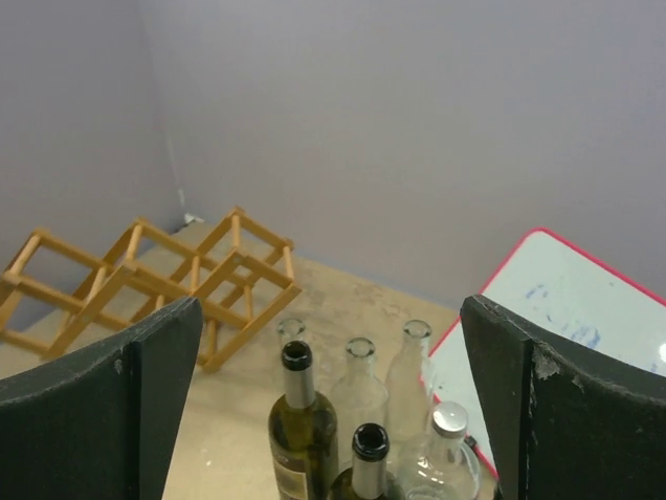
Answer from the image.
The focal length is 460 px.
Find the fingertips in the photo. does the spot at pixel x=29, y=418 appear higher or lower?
lower
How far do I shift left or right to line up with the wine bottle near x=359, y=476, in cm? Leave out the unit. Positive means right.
+2.0
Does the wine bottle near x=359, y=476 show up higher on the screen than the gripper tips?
no
